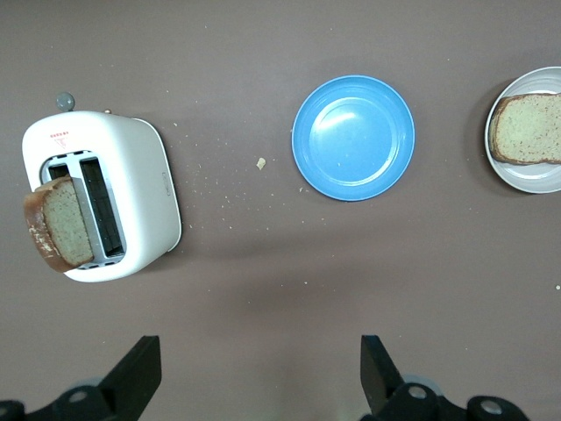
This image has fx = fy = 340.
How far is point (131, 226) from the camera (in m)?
0.437
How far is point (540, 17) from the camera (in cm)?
53.7
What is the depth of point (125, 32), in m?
0.550
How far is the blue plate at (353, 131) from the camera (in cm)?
54.4
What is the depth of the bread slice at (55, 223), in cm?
39.0
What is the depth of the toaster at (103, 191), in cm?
43.1
